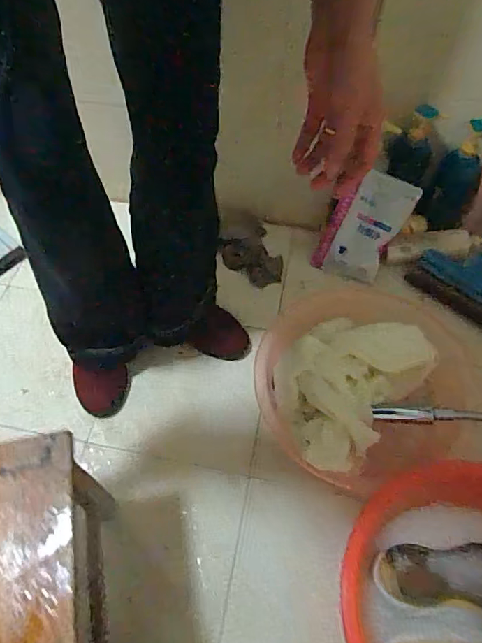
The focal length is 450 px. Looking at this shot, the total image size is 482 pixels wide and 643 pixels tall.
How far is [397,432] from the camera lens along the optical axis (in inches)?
32.33

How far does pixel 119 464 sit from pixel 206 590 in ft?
0.833

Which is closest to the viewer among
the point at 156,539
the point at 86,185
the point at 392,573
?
the point at 392,573

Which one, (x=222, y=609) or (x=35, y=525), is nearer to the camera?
(x=35, y=525)

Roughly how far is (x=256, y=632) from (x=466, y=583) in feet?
1.083

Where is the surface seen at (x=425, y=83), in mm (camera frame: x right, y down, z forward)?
(382, -492, 934)

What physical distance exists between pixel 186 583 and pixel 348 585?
263 mm

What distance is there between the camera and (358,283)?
39.44 inches

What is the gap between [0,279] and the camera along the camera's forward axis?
3.328 ft

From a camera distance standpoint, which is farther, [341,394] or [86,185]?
[86,185]

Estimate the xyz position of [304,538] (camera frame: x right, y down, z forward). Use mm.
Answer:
(105, 358, 745)

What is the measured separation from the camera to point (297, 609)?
69.9cm

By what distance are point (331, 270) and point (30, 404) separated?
683 mm

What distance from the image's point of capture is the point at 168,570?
2.375ft

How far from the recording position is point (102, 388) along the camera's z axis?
86.7 centimetres

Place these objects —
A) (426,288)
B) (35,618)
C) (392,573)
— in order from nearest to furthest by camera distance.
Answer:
(35,618) → (392,573) → (426,288)

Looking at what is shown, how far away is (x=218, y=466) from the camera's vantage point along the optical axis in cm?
82.2

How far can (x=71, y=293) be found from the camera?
0.848 m

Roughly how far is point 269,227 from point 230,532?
0.658 metres

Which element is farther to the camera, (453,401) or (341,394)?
(453,401)

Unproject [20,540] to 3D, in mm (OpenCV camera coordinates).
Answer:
(-229, 227, 469)

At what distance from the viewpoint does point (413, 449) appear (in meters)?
0.808

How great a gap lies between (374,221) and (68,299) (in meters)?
0.644
